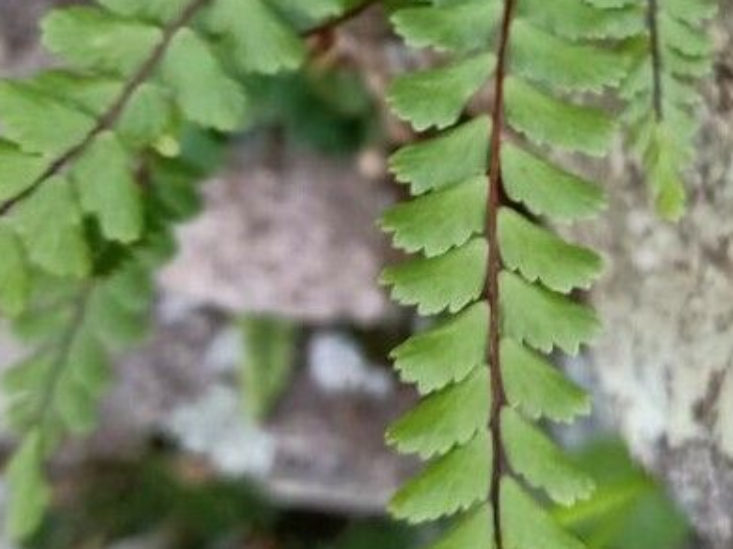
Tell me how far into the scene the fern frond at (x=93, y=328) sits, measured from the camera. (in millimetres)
Approx. 254 mm.
